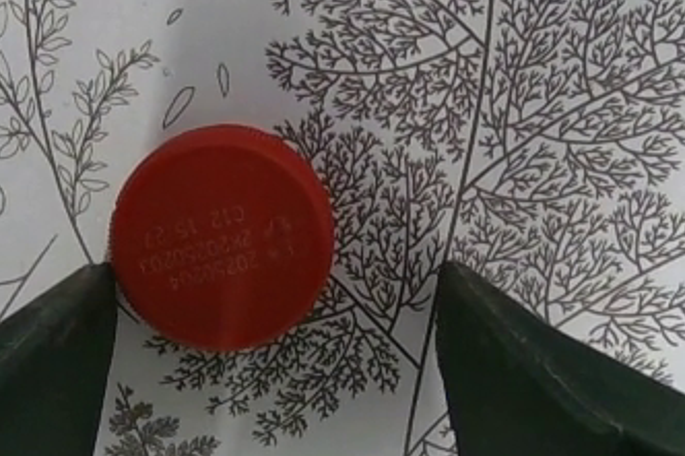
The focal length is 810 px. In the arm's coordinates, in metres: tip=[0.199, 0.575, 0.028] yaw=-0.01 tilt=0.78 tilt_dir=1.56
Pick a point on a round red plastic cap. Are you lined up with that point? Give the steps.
Round red plastic cap: at (223, 225)
Where the gripper would land if lowered straight down: (273, 282)
Error right in the picture ≈ -0.008 m
Error up in the picture ≈ 0.012 m
Picture right, in the arm's axes = (cos(yaw), sin(yaw)) = (cos(-0.01), sin(-0.01)) = (1.000, -0.010)
Picture up, in the arm's axes = (-sin(yaw), cos(yaw)) = (0.010, 1.000)
Move = error right * picture right + error up * picture up = -0.008 * (1.000, -0.010) + 0.012 * (0.010, 1.000) = (-0.008, 0.012) m
Goal = tip + move = (0.199, 0.575) + (-0.008, 0.012) = (0.191, 0.587) m
Length of the move = sqrt((-0.008)^2 + 0.012^2) = 0.014 m
Lined up (within 0.02 m)? 0.014 < 0.02, so yes
